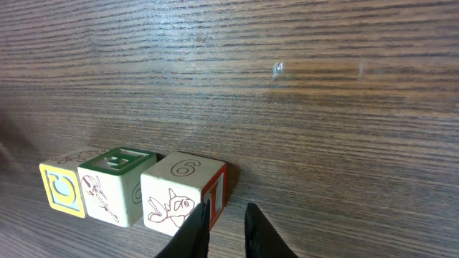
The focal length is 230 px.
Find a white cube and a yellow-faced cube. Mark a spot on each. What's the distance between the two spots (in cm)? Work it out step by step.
White cube: pixel (183, 181), depth: about 10.0 cm
Yellow-faced cube: pixel (59, 168), depth: about 12.4 cm
Gap across the image: about 7.2 cm
Depth gap = 12.4 - 10.0 = 2.4 cm
Total distance = sqrt(gap across the image^2 + depth gap^2) = sqrt(7.2^2 + 2.4^2) = 7.6 cm
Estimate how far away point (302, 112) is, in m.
0.099
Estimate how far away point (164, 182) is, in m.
0.100
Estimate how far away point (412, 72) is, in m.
0.082
